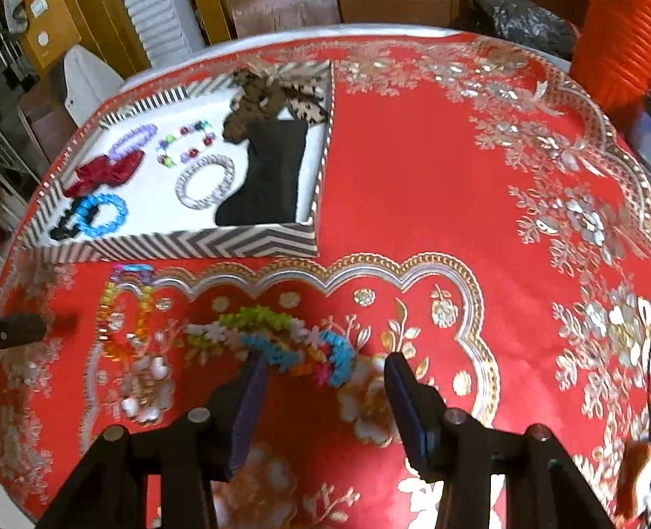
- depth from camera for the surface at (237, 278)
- about 0.189 metres
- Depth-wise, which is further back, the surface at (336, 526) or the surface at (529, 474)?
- the surface at (336, 526)
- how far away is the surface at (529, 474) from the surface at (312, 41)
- about 0.573 metres
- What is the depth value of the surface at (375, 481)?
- about 0.122 metres
